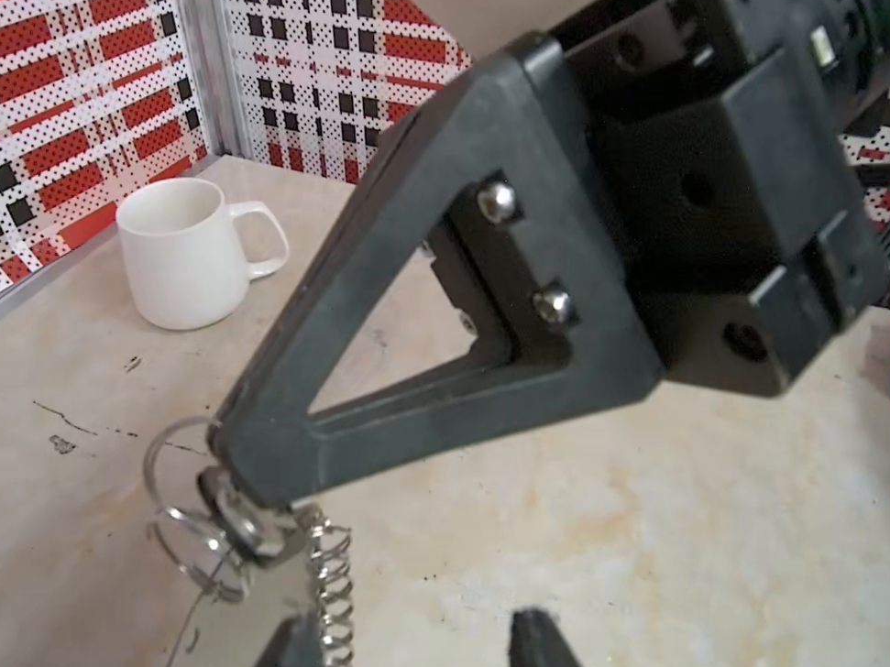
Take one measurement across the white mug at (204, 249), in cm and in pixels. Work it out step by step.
Actual size: about 11.3 cm
Opposite edges: (188, 177), (221, 320)
Apparent size = sqrt((221 - 188)^2 + (320 - 177)^2) = 147 px
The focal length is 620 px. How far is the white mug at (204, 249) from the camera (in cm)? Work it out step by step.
Distance from the camera = focal length * actual size / apparent size = 620 * 11.3 / 147 = 47.7 cm
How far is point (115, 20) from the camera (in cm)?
61.8
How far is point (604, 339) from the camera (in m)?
0.116
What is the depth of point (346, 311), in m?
0.108
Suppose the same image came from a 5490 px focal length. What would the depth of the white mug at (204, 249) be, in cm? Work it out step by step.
Distance from the camera = focal length * actual size / apparent size = 5490 * 11.3 / 147 = 422.0 cm
